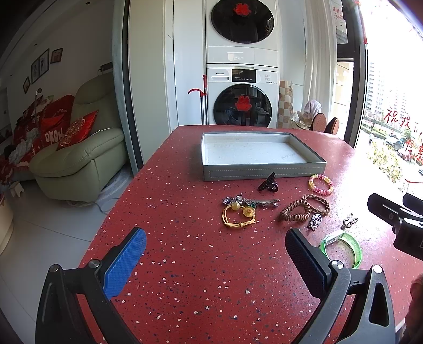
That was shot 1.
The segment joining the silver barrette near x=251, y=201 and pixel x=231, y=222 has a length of 56 mm.
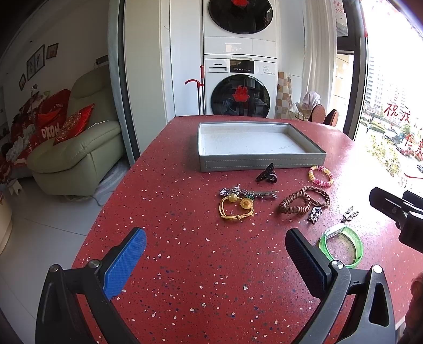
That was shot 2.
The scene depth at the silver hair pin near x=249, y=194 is 265 mm.
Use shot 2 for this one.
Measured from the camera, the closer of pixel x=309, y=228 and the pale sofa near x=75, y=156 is pixel x=309, y=228.
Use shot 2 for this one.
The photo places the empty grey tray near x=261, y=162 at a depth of 322 mm.
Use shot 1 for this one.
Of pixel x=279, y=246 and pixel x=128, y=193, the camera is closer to pixel x=279, y=246.
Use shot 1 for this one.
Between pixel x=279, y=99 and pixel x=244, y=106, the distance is 355 mm.
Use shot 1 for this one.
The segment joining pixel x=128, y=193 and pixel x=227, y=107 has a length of 1198 mm.
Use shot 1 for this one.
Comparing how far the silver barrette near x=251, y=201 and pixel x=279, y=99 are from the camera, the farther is pixel x=279, y=99.
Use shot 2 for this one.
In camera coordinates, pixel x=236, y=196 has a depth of 256 mm.
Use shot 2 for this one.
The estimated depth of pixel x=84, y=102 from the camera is 1141 mm.
